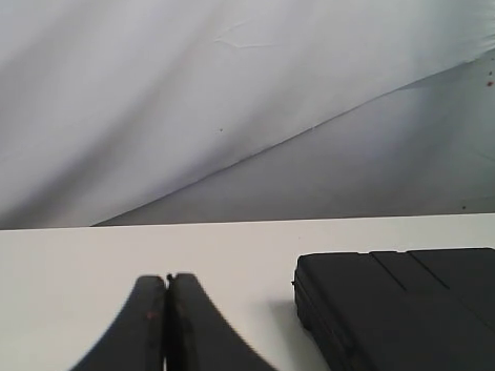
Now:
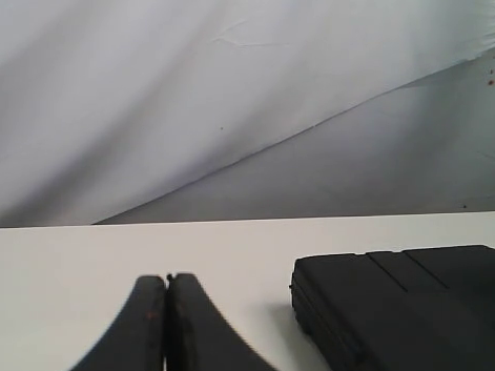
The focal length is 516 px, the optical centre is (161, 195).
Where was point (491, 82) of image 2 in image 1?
[490, 83]
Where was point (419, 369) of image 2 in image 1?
[422, 367]
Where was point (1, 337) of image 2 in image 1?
[1, 338]
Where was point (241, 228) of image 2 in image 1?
[241, 229]
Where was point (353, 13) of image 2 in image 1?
[353, 14]
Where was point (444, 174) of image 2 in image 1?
[443, 176]
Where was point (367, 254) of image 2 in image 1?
[370, 253]
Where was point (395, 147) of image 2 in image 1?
[395, 148]
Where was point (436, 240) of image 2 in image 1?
[437, 240]
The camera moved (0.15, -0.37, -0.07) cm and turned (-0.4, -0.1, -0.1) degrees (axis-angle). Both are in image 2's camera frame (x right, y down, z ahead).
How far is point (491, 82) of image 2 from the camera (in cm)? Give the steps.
In image 1: (490, 83)
Lens distortion: too large to triangulate
Depth by eye ≈ 93.4 cm
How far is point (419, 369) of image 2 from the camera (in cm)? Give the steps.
In image 1: (422, 367)
Lens distortion: small
Without the rotation = (422, 367) rotated by (0.4, 0.1, 0.1) degrees = (422, 364)
Parallax in y = 364 − 369 = -5 px, too small to triangulate
Depth by eye ≈ 35.3 cm
